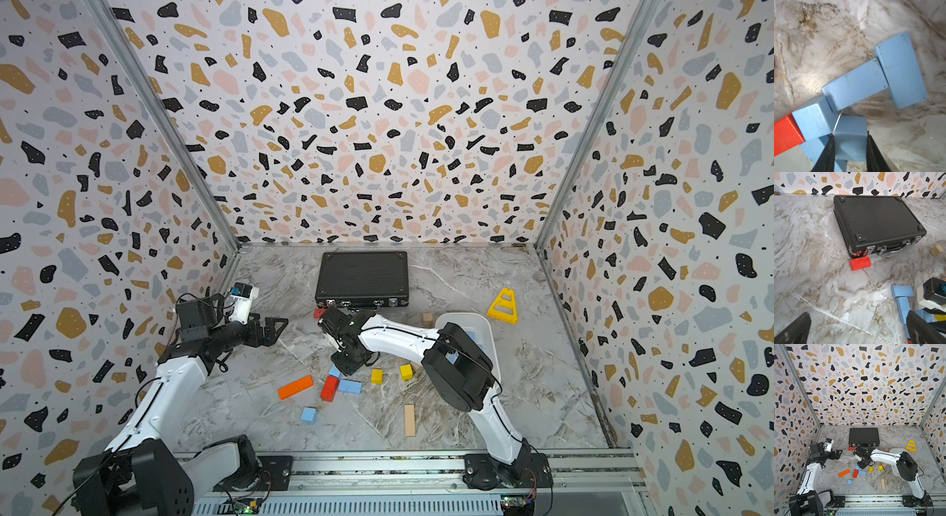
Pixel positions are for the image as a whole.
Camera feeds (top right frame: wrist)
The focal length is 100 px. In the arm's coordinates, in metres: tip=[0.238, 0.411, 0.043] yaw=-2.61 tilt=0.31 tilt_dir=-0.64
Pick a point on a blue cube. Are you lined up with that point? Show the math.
Blue cube: pixel (812, 123)
Going straight down, the gripper lands at: (851, 140)
Gap right in the picture ~ -0.035 m
Gap up in the picture ~ 0.019 m
Picture right, in the arm's axes = (cos(yaw), sin(yaw)) = (cos(-2.61), sin(-2.61)) = (-0.862, -0.507)
Picture up, in the arm's axes = (-sin(yaw), cos(yaw)) = (0.507, -0.862)
Move = gap right * picture right + gap up * picture up = -0.035 * (-0.862, -0.507) + 0.019 * (0.507, -0.862) = (0.040, 0.001) m
New position = tip + move = (0.238, 0.411) + (0.040, 0.001) = (0.278, 0.412) m
Length of the move = sqrt(0.040**2 + 0.001**2) = 0.040 m
Lined up (within 0.02 m)? 0.040 >= 0.02, so no
